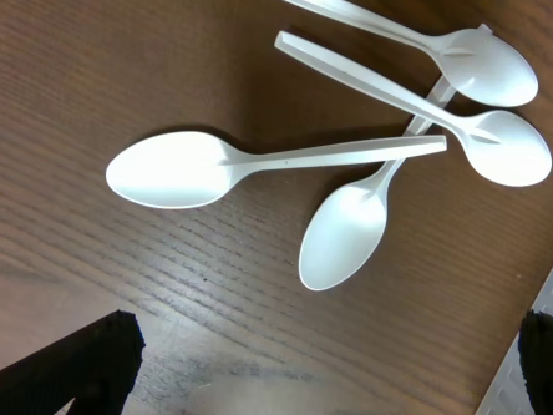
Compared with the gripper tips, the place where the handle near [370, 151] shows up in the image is higher.
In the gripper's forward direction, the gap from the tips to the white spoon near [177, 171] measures 11 centimeters.
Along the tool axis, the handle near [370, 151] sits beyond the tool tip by 12 centimeters.
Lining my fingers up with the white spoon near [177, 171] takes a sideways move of 7 centimeters to the left.
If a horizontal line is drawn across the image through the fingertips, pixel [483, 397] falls below it.
